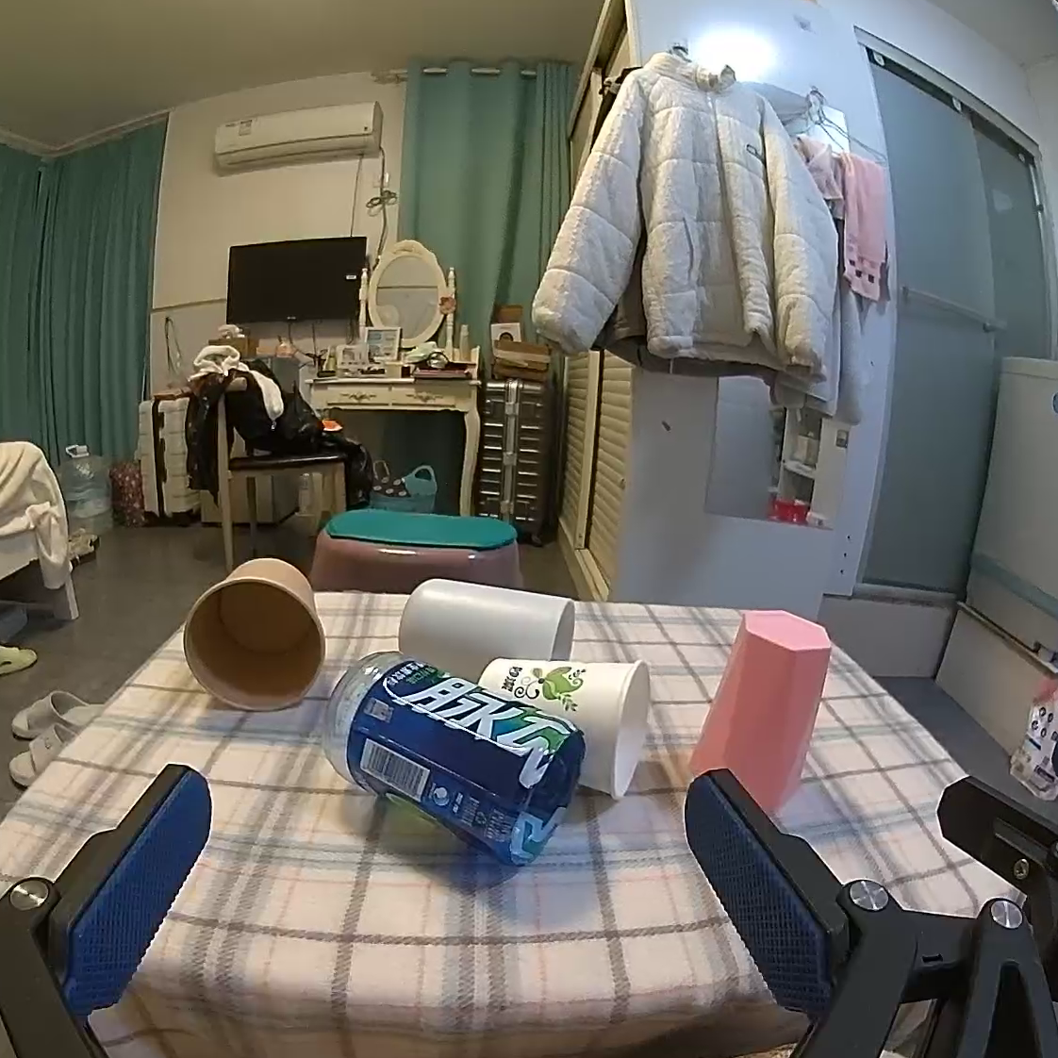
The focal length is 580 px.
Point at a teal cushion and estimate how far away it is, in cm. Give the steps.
Location: (360, 525)
Opposite edges: (329, 522), (515, 537)
Span in pixels = sqrt((515 - 329)**2 + (537 - 522)**2) = 187 px
Physical span ~ 30.8 cm
Distance = focal length * physical span / span in pixels = 580 * 30.8 / 187 = 95.5 cm
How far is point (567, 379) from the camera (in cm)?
236.0
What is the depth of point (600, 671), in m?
0.28
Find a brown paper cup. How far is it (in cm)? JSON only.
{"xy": [256, 644], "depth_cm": 40.2}
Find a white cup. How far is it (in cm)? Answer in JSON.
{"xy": [606, 700], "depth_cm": 26.0}
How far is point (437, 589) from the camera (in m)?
0.37
